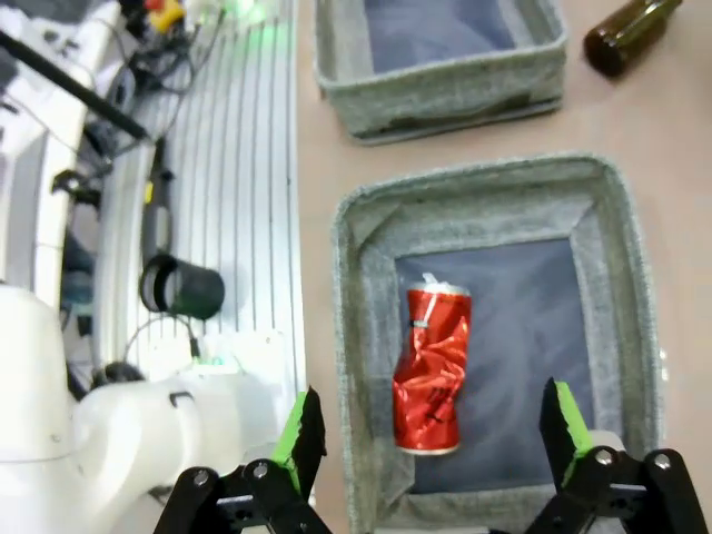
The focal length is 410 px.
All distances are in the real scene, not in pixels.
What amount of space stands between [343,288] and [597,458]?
0.706 ft

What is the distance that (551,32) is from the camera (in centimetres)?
26.9

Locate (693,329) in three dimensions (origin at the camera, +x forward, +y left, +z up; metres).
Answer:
(0.258, -0.297, -0.044)

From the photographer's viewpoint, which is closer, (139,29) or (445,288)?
(445,288)

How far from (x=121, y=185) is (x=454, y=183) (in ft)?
2.135

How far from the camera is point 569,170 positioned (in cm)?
26.2

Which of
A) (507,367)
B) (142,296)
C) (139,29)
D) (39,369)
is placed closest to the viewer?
(39,369)

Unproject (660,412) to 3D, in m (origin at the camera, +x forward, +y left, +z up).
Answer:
(0.199, -0.202, -0.087)

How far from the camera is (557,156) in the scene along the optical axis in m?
0.248

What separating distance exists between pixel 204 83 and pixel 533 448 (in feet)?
2.458

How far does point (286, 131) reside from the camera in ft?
1.901

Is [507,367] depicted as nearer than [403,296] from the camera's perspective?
Yes

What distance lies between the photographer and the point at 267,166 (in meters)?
0.578

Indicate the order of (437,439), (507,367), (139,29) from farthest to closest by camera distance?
(139,29) → (507,367) → (437,439)

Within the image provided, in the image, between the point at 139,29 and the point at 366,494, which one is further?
the point at 139,29

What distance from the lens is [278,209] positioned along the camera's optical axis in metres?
0.558

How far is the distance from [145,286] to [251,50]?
1.494ft

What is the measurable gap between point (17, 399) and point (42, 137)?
0.790 m

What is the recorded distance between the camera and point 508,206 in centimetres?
31.9

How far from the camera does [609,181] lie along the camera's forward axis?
24.9 cm

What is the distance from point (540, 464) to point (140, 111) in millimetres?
881

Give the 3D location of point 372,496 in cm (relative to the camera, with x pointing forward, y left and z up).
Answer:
(29.1, -1.7, -17.3)

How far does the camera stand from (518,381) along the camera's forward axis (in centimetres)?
30.2
